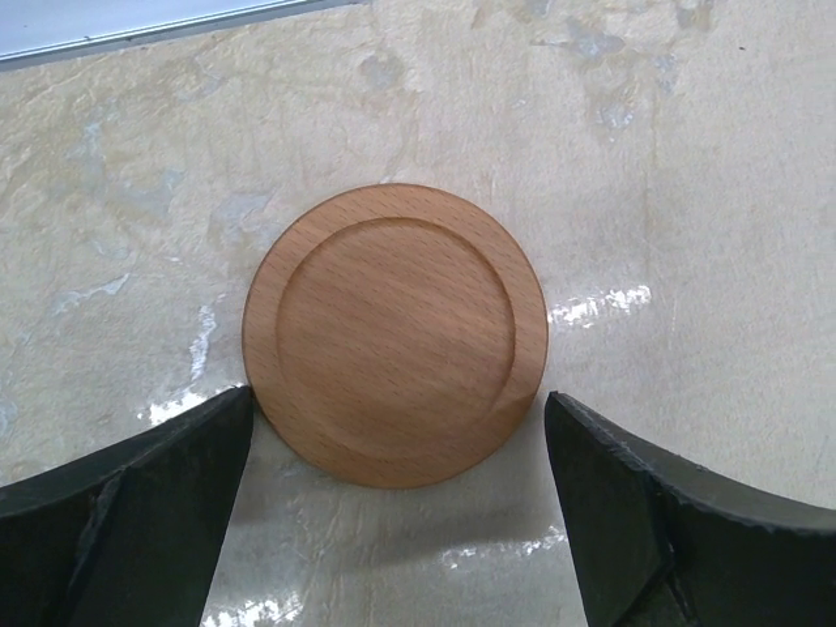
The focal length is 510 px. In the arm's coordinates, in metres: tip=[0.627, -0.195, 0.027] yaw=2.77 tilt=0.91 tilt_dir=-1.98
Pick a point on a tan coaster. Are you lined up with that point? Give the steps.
Tan coaster: pixel (396, 333)
Spot straight below the gripper: (398, 401)
Gap right in the image ≈ 0.000 m
Gap up in the image ≈ 0.019 m
Image right, in the arm's axes = (cos(yaw), sin(yaw)) = (cos(2.77), sin(2.77)) = (-0.932, 0.363)
Image up, in the arm's axes = (-sin(yaw), cos(yaw)) = (-0.363, -0.932)
Move = gap right * image right + gap up * image up = 0.000 * (-0.932, 0.363) + 0.019 * (-0.363, -0.932) = (-0.007, -0.018) m
Goal = tip + move = (0.627, -0.195) + (-0.007, -0.018) = (0.620, -0.213) m
Distance to move = sqrt((-0.007)^2 + (-0.018)^2) = 0.019 m
Lined up (within 0.02 m)? 0.019 < 0.02, so yes
